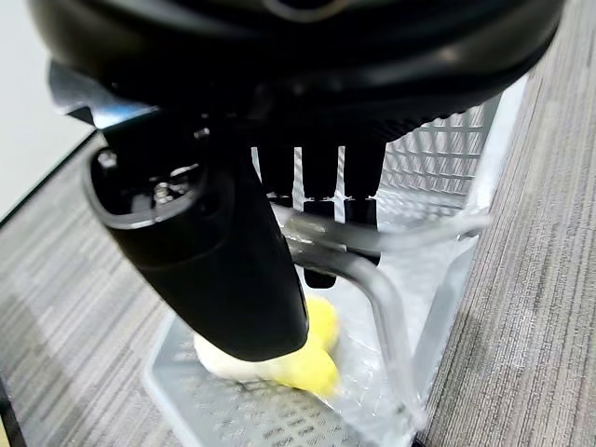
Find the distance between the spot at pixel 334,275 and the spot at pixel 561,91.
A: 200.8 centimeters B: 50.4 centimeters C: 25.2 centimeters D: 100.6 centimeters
D: 100.6 centimeters
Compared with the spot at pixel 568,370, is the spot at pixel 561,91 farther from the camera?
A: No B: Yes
B: Yes
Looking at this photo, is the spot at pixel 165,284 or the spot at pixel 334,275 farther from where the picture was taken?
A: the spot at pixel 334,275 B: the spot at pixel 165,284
A: the spot at pixel 334,275
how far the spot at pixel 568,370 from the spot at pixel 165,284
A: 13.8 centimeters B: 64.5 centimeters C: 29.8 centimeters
B: 64.5 centimeters
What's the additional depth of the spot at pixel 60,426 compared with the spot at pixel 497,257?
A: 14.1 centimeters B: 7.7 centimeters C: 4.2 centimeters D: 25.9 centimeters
D: 25.9 centimeters
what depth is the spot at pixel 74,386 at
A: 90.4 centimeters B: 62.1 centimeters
A: 90.4 centimeters
